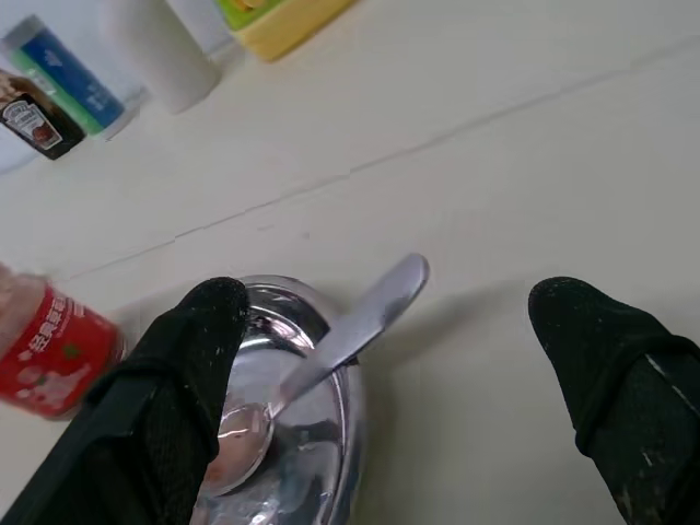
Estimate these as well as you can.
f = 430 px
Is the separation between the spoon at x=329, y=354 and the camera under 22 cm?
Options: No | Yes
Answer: Yes
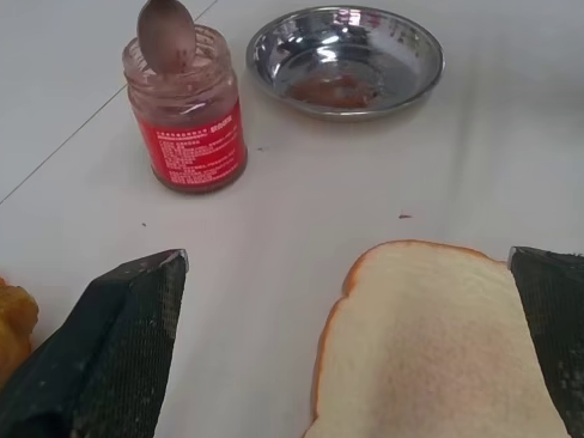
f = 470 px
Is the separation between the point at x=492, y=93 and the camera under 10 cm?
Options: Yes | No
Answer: No
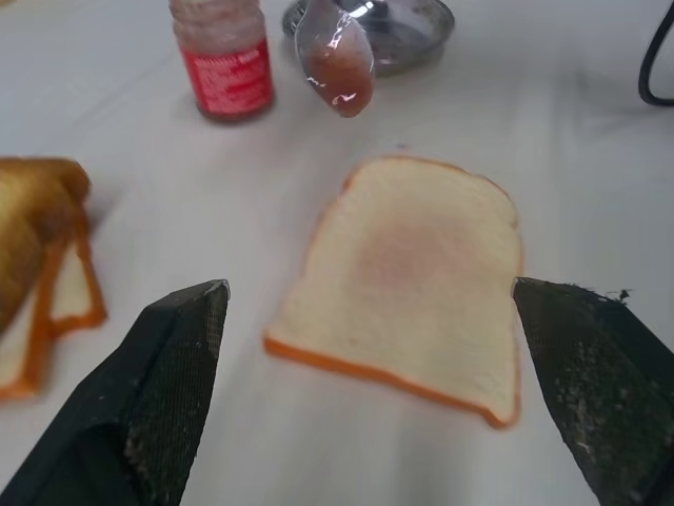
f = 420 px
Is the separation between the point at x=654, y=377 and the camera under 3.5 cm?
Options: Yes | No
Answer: No
